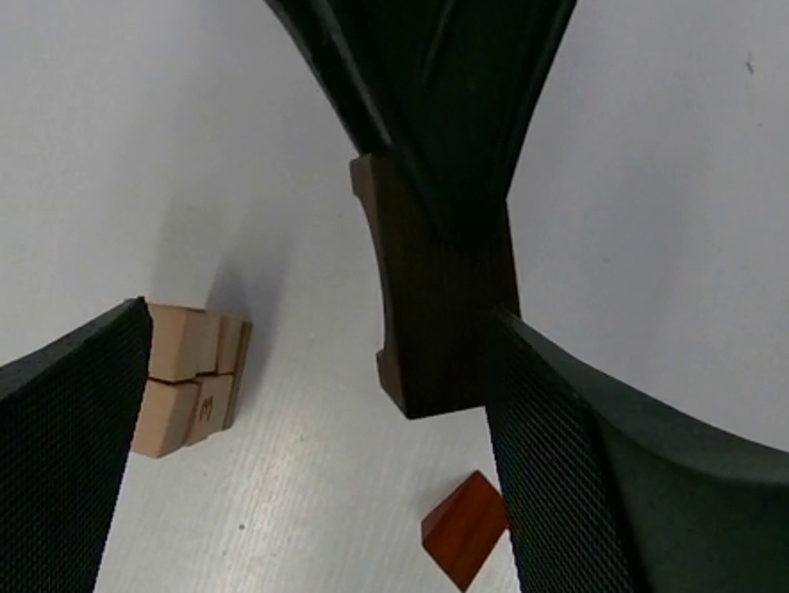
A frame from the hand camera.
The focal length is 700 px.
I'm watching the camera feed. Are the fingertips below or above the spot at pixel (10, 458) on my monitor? Above.
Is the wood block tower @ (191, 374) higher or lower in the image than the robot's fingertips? Lower.
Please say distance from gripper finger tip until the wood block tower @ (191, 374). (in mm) 180mm.
